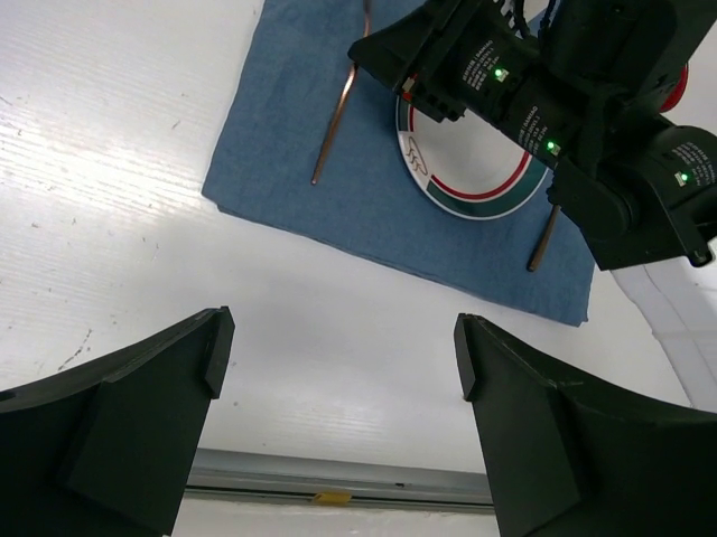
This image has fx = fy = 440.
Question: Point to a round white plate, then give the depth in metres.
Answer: (482,207), 0.47 meters

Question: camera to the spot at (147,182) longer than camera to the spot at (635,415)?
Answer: yep

